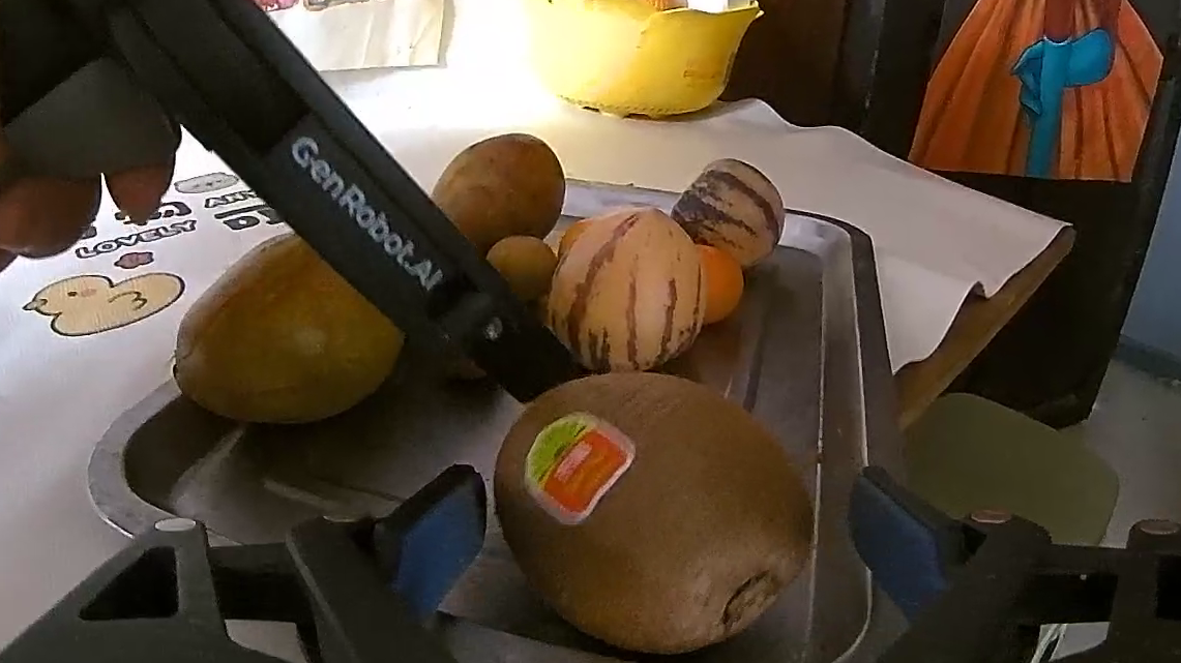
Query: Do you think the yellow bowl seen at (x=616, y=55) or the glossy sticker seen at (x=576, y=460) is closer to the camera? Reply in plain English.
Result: Of the yellow bowl seen at (x=616, y=55) and the glossy sticker seen at (x=576, y=460), the one in front from the camera's view is the glossy sticker.
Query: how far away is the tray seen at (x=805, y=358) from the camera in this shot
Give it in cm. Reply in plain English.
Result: The distance from the camera to the tray seen at (x=805, y=358) is 27 centimetres.
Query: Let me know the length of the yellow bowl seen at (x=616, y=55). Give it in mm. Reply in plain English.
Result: Physically, the yellow bowl seen at (x=616, y=55) is about 164 millimetres in length.
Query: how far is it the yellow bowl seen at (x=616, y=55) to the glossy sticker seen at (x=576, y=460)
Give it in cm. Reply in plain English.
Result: The estimated distance from the glossy sticker seen at (x=576, y=460) to the yellow bowl seen at (x=616, y=55) is 49 centimetres.
